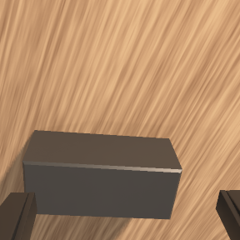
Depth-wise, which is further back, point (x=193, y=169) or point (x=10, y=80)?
Point (x=193, y=169).
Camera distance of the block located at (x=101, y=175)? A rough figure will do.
16 cm.
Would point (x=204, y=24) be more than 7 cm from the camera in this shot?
Yes.
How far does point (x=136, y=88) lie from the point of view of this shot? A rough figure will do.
18 cm.
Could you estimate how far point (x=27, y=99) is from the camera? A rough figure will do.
18 cm.
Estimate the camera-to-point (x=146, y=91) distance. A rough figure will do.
18 cm.
